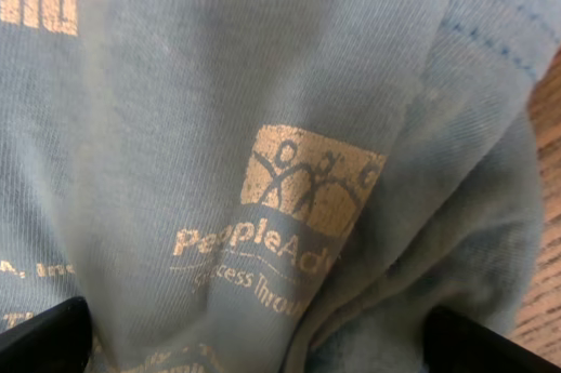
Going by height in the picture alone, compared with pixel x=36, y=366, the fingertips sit higher.
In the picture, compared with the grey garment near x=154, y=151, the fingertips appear lower.
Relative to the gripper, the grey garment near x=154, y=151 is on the left.
